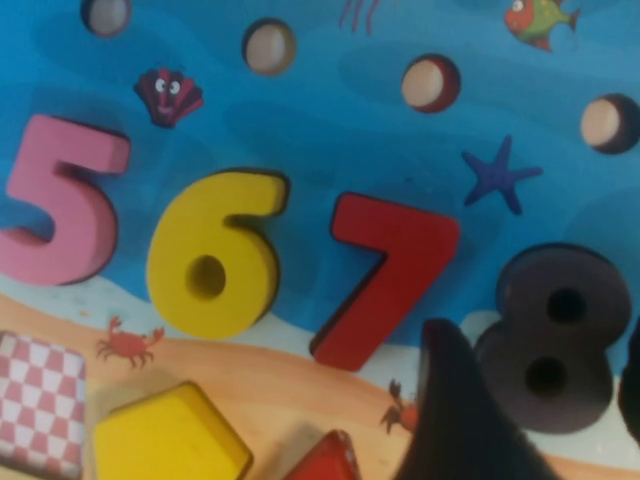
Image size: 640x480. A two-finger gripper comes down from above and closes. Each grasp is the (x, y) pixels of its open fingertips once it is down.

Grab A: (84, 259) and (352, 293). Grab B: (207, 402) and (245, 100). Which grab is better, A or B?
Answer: B

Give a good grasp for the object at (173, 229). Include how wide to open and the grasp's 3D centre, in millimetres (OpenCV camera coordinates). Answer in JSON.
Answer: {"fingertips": [[210, 112], [226, 394]], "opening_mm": 65, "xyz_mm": [-21, 2, 139]}

